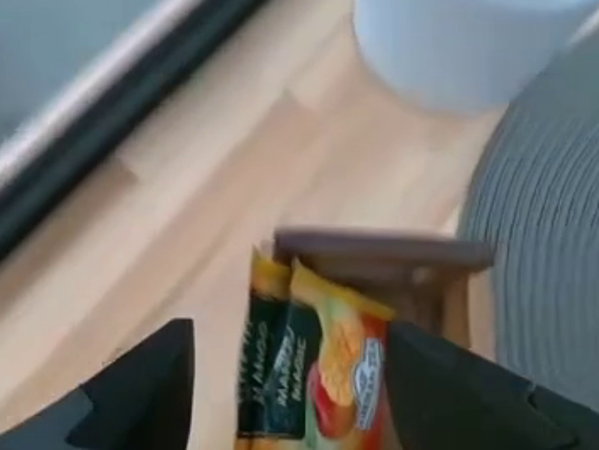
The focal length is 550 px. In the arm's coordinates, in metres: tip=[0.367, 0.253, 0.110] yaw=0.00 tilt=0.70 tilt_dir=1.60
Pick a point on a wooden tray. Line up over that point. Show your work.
Wooden tray: pixel (419, 272)
Where the gripper would land: (283, 379)
Gap right in the picture ~ 0.047 m
Gap up in the picture ~ 0.036 m
Picture right, in the arm's axes = (cos(yaw), sin(yaw)) = (cos(0.00), sin(0.00)) = (1.000, 0.000)
Picture up, in the arm's axes = (-sin(yaw), cos(yaw)) = (0.000, 1.000)
Move = gap right * picture right + gap up * picture up = 0.047 * (1.000, 0.000) + 0.036 * (0.000, 1.000) = (0.047, 0.036) m
Goal = tip + move = (0.367, 0.253) + (0.047, 0.036) = (0.414, 0.289) m
Length of the move = sqrt(0.047**2 + 0.036**2) = 0.059 m
Already lined up (within 0.02 m)? 0.059 >= 0.02, so no
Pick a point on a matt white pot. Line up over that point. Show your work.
Matt white pot: pixel (465, 28)
Where the gripper would land: (283, 379)
Gap right in the picture ~ 0.071 m
Gap up in the picture ~ 0.127 m
Picture right, in the arm's axes = (cos(yaw), sin(yaw)) = (cos(0.00), sin(0.00)) = (1.000, 0.000)
Picture up, in the arm's axes = (-sin(yaw), cos(yaw)) = (0.000, 1.000)
Move = gap right * picture right + gap up * picture up = 0.071 * (1.000, 0.000) + 0.127 * (0.000, 1.000) = (0.071, 0.127) m
Goal = tip + move = (0.367, 0.253) + (0.071, 0.127) = (0.438, 0.380) m
Length of the move = sqrt(0.071**2 + 0.127**2) = 0.145 m
Already lined up (within 0.02 m)? 0.145 >= 0.02, so no
